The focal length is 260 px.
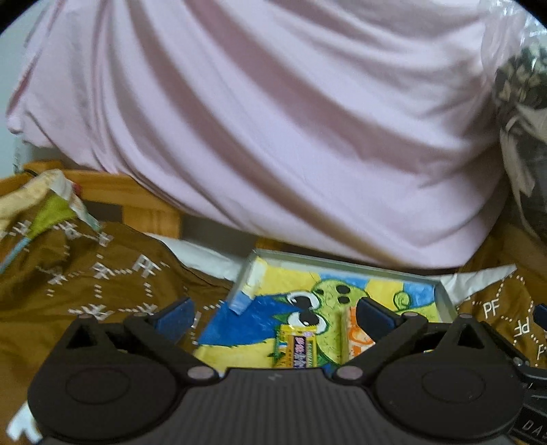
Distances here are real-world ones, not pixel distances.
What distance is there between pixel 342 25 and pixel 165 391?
0.534 meters

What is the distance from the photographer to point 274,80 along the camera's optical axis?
0.351 m

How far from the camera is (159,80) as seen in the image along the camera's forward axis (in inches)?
12.76

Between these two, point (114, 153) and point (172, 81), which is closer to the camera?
point (172, 81)

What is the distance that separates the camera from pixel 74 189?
37.1 cm

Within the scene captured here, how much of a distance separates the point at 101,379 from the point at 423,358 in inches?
3.52

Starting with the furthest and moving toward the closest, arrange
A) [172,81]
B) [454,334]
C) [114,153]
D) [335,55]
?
[114,153], [335,55], [172,81], [454,334]

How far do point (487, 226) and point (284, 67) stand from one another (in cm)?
53.3

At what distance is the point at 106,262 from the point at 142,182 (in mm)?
156

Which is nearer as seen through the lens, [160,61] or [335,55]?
[160,61]

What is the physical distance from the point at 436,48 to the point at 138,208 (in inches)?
27.03

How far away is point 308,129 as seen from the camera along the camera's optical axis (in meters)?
0.391

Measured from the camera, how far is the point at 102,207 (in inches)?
16.18

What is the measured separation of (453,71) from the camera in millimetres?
351

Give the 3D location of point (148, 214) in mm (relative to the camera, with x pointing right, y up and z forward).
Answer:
(-229, 42, 414)

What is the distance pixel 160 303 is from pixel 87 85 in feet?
1.464

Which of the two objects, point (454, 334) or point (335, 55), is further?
point (335, 55)

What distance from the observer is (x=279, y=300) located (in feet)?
1.252

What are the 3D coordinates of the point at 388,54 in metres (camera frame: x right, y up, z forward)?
(0.212, 0.345, 0.352)

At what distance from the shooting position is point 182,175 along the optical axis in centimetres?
37.4

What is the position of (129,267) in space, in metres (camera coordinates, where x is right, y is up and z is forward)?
(-0.207, -0.042, 0.313)

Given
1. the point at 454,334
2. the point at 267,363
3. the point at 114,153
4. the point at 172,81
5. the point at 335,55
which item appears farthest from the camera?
the point at 114,153

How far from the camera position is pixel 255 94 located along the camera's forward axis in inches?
14.30
